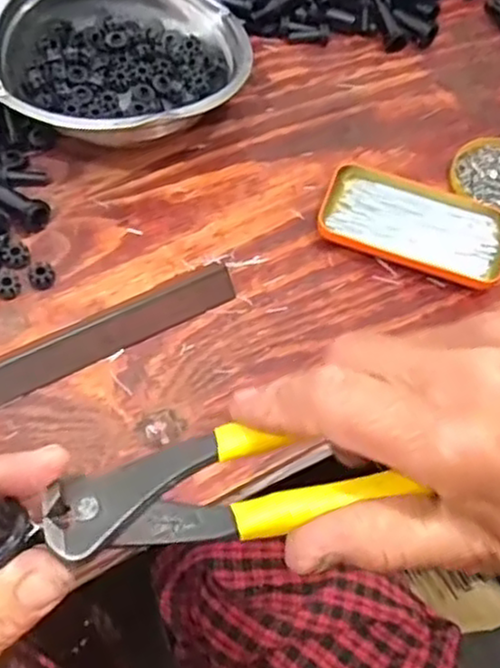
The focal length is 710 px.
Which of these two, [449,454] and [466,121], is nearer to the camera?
[449,454]

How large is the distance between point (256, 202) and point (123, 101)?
147mm

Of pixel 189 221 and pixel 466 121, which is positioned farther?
pixel 466 121

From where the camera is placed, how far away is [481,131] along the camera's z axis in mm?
634

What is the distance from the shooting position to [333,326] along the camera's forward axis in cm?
52.2

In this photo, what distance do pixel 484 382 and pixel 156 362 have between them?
312 millimetres

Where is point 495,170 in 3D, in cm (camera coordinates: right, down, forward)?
(21.0, -14.0, 60.6)

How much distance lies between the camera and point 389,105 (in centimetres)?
64.1

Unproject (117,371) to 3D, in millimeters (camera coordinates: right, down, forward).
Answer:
(-92, 25, 487)

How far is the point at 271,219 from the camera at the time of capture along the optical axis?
564 millimetres

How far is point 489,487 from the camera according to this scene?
206 mm

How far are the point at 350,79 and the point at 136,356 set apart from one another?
34.8 cm

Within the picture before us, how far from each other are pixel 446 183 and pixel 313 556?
448 millimetres

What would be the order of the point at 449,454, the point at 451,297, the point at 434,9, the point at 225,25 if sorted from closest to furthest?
the point at 449,454 → the point at 451,297 → the point at 225,25 → the point at 434,9

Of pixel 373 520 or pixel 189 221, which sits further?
pixel 189 221

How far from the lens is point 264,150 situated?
605mm

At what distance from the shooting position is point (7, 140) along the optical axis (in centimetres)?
56.2

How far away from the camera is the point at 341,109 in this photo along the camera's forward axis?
633mm

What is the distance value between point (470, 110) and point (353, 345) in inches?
19.14

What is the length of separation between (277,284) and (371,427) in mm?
329

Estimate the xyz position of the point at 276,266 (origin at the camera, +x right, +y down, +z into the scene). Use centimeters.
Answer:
(2.0, -5.3, 54.3)

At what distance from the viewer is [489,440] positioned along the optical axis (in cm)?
20.5

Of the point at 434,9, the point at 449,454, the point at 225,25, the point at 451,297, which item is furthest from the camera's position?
the point at 434,9
